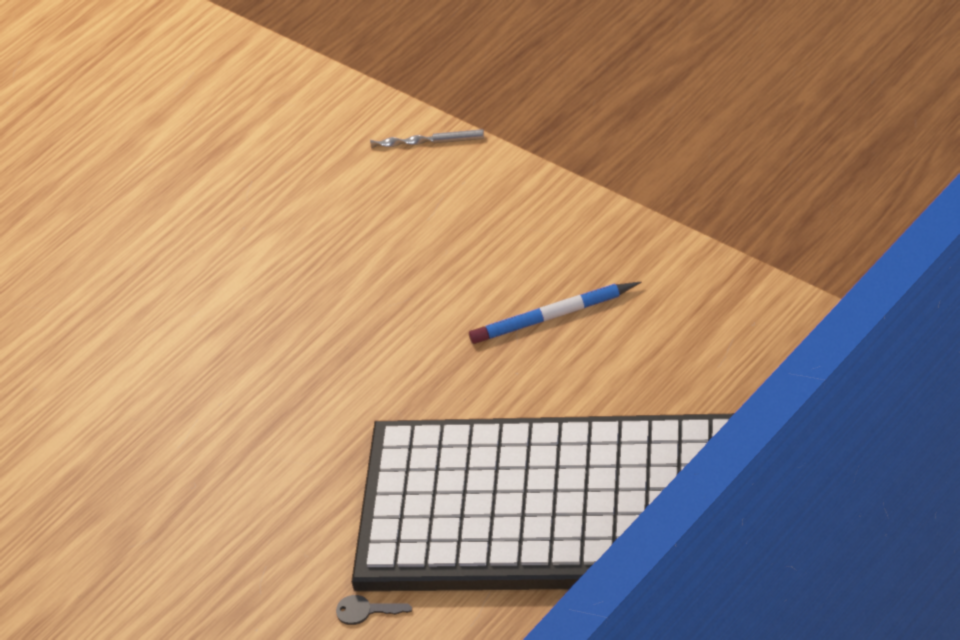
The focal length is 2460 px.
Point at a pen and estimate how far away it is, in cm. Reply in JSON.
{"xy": [549, 312], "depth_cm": 164.2}
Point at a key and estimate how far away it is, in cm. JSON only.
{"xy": [364, 609], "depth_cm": 149.6}
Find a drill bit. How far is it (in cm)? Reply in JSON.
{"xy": [432, 138], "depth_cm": 178.0}
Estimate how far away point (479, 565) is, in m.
1.494
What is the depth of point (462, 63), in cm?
308.5
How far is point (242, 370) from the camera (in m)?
1.652
